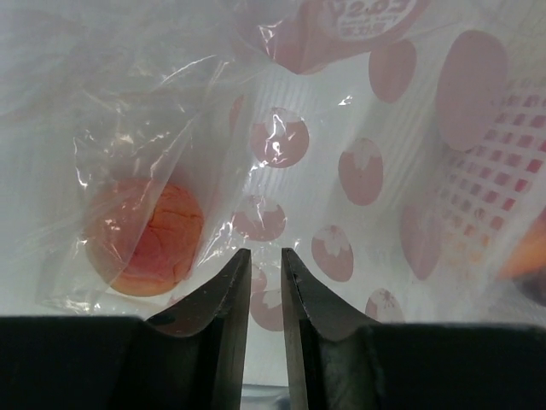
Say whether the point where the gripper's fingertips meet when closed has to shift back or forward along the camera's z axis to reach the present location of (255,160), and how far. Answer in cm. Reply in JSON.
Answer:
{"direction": "forward", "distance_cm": 6.5}

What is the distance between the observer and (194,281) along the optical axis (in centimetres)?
23.6

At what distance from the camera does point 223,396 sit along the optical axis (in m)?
0.068

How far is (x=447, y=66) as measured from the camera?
8.51 inches

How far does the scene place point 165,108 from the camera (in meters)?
0.188

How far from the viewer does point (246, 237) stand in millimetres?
233

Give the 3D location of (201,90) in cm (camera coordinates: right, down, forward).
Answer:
(-4.1, -6.7, 19.0)

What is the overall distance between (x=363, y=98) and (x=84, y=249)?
202 mm

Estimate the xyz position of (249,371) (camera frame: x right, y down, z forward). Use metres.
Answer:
(-0.020, 0.142, 0.289)

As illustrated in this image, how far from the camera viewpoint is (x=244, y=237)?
232mm

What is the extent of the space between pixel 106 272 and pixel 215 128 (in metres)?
0.110

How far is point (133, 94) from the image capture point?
0.599 ft

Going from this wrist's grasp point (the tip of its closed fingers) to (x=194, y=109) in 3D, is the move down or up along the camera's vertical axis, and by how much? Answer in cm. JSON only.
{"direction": "up", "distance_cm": 7.7}

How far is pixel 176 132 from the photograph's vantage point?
19.5 centimetres

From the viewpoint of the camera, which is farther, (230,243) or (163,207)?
(230,243)

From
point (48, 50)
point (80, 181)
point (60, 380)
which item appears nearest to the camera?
point (60, 380)

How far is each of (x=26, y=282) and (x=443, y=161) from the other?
29.4 cm

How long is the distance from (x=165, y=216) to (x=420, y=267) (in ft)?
0.655

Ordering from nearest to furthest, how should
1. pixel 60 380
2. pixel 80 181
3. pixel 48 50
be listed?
pixel 60 380 → pixel 48 50 → pixel 80 181

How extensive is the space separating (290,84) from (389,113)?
0.073 m

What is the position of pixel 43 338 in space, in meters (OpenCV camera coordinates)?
(-0.023, 0.013, 0.033)

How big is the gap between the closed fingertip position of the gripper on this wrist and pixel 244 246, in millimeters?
87

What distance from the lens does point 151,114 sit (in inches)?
7.41

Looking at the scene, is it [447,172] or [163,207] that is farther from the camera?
[447,172]

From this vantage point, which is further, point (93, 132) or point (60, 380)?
point (93, 132)

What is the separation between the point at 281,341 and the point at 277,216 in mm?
118

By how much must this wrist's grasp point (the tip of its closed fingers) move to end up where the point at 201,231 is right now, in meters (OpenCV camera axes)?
(-0.043, -0.004, 0.073)
